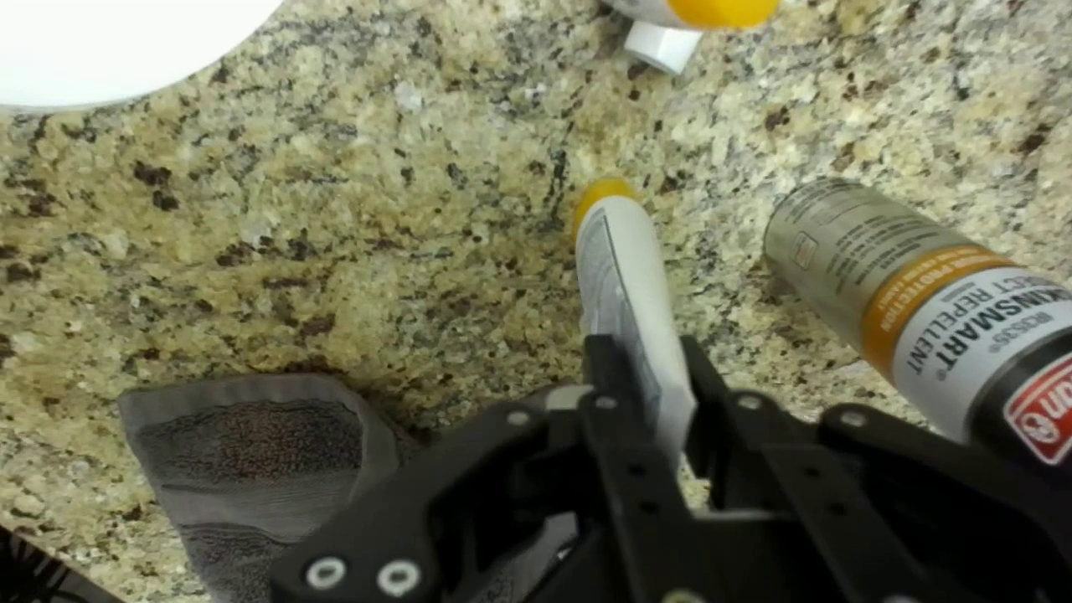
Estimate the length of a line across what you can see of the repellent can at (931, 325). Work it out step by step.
Real span ≈ 5.2 cm
Opposite edges: (898, 390), (973, 243)
Span in pixels = sqrt((973 - 898)^2 + (390 - 243)^2) = 165 px
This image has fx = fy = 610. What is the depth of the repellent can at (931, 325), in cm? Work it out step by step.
Depth = focal length * real span / span in pixels = 610 * 5.2 / 165 = 19.2 cm
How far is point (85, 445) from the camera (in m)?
0.287
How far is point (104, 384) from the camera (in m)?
0.272
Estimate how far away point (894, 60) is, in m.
0.240
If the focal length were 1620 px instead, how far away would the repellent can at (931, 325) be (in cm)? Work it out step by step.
Depth = focal length * real span / span in pixels = 1620 * 5.2 / 165 = 51.1 cm
